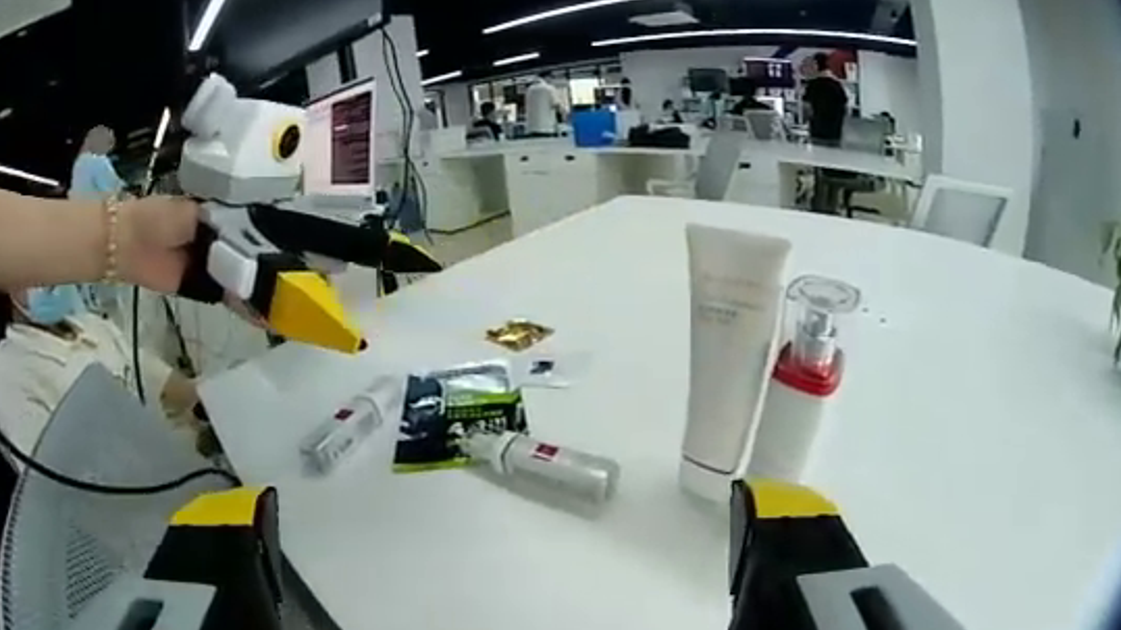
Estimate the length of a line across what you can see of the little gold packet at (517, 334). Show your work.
True size ≈ 8.4 cm
Opposite edges: (485, 334), (552, 334)
Apparent size = 552 − 485 = 67 px
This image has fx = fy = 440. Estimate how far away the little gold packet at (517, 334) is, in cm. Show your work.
Depth = focal length × true size ÷ apparent size = 440 × 8.4 ÷ 67 = 55.2 cm
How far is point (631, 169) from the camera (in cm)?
289.3
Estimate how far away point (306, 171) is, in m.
0.915
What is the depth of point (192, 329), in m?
1.545
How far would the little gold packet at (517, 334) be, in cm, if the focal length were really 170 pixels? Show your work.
Depth = focal length × true size ÷ apparent size = 170 × 8.4 ÷ 67 = 21.3 cm
